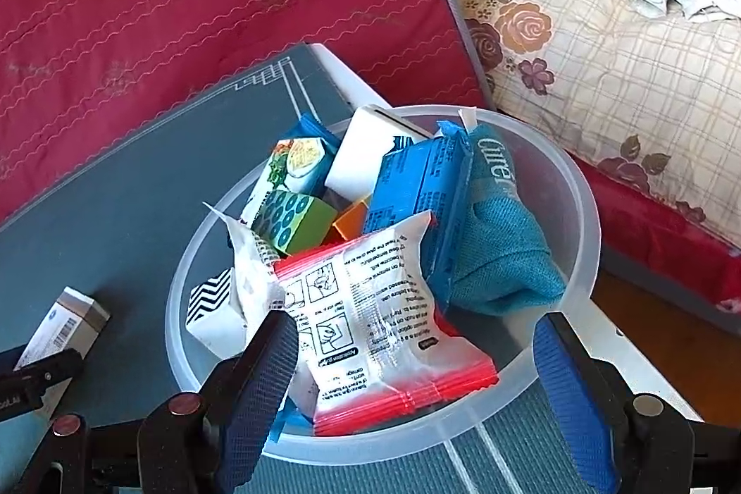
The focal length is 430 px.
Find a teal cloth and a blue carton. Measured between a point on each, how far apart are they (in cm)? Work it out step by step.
Teal cloth: pixel (497, 262), depth ≈ 17.5 cm
Blue carton: pixel (413, 177), depth ≈ 18.8 cm
Offset across the image ≈ 4.9 cm
Depth offset = 18.8 − 17.5 = 1.3 cm
Total distance = √(offset across the image² + depth offset²) = √(4.9² + 1.3²) = 5.1 cm
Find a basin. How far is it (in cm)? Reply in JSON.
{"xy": [568, 192], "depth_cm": 20.1}
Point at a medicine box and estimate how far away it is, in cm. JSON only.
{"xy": [64, 325], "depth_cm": 23.6}
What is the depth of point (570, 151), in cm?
87.4
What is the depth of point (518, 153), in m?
0.24
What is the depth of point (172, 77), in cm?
64.0
